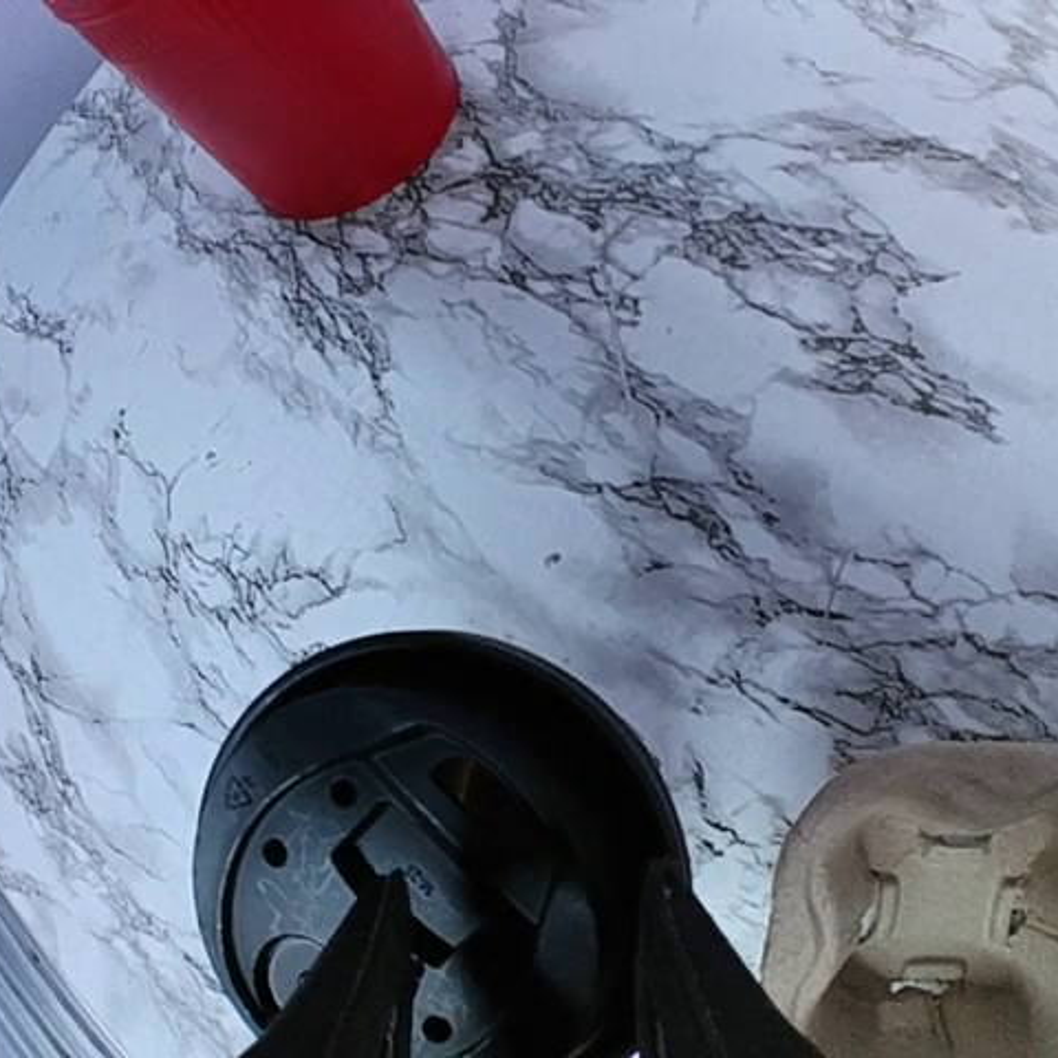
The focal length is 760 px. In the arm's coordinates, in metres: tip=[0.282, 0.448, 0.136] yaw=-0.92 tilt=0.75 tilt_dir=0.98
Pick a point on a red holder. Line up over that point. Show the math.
Red holder: at (320, 100)
Where the gripper would land: (531, 902)
Error right in the image ≈ -0.090 m
Error up in the image ≈ 0.229 m
Image right, in the arm's axes = (cos(yaw), sin(yaw)) = (cos(-0.92), sin(-0.92)) = (0.606, -0.796)
Image up, in the arm's axes = (-sin(yaw), cos(yaw)) = (0.796, 0.606)
Move = error right × image right + error up × image up = -0.090 × (0.606, -0.796) + 0.229 × (0.796, 0.606) = (0.128, 0.210) m
New position = tip + move = (0.282, 0.448) + (0.128, 0.210) = (0.410, 0.658) m
Length of the move = √(0.128² + 0.210²) = 0.246 m
Lined up already (within 0.02 m)? 0.246 ≥ 0.02, so no
